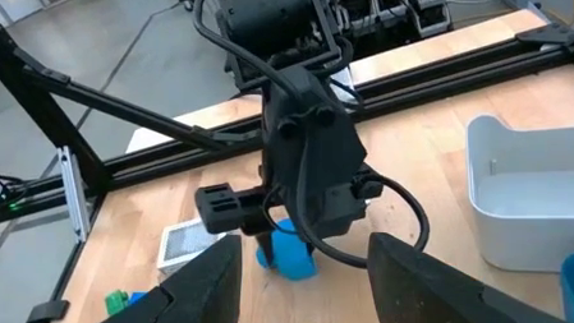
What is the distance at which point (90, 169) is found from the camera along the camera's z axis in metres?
0.66

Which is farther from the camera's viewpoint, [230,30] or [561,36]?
[561,36]

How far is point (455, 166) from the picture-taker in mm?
493

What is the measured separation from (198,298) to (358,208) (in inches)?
11.03

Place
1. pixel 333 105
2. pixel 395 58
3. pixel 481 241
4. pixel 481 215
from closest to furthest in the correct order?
pixel 333 105
pixel 481 215
pixel 481 241
pixel 395 58

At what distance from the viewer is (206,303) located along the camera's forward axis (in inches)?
2.59

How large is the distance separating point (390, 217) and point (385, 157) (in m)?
0.10

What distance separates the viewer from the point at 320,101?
0.27 m

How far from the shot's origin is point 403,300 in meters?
0.08

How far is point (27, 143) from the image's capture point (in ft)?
9.94

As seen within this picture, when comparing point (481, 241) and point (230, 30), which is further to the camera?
point (481, 241)

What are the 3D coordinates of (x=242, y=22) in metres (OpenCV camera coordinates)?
(-0.032, -0.099, 0.296)

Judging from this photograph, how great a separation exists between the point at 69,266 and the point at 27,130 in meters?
3.20

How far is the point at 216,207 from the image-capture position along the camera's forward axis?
14.00 inches

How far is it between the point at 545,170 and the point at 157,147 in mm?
559

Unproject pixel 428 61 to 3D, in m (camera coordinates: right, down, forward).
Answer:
(0.222, -0.157, 0.670)

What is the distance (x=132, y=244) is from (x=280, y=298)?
254mm

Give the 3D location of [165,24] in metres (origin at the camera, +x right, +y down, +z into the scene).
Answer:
(-1.273, -1.426, 4.285)

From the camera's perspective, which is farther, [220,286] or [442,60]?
[442,60]

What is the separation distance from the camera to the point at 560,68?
569 mm

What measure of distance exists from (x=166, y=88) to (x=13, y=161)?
1.23 metres

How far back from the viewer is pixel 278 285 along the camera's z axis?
0.44 metres

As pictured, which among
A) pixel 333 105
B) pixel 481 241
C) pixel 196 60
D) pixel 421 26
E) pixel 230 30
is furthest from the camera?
pixel 196 60
